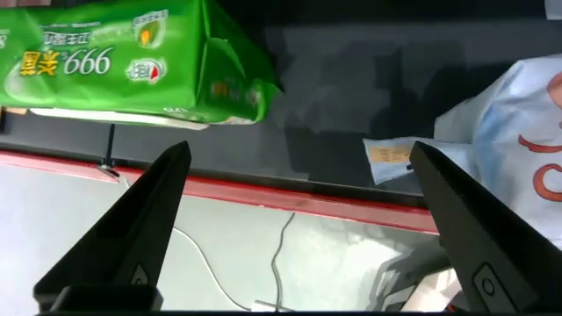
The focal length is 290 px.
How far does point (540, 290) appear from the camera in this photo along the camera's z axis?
6.2 centimetres

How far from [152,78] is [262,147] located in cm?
10.4

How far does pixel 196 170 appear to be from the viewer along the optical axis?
10.04 inches

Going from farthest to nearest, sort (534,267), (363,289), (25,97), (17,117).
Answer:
1. (363,289)
2. (17,117)
3. (25,97)
4. (534,267)

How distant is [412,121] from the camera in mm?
211

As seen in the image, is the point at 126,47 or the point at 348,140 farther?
the point at 348,140

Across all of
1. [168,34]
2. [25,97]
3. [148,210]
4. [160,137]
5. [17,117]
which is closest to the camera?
[148,210]

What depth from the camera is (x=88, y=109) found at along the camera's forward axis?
0.178 meters

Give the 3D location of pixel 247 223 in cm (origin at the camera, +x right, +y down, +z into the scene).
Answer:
(-15.1, 25.3, 120.6)

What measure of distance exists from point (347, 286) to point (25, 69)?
1163 mm

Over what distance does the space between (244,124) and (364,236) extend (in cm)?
96.9

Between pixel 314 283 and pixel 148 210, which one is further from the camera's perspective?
pixel 314 283

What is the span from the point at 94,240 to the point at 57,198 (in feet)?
5.483

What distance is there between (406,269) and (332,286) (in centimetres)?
28.9

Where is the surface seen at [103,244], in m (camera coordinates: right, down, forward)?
(-0.047, 0.021, 0.075)

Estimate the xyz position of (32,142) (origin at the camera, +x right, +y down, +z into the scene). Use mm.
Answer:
(-273, -23, 308)

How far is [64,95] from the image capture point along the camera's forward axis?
173 millimetres

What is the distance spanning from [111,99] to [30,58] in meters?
0.070

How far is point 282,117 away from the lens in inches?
9.25

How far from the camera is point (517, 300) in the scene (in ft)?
0.219

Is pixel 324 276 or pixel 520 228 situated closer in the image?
pixel 520 228

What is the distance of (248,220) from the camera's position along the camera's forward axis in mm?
1203

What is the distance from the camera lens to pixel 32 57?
7.08 inches
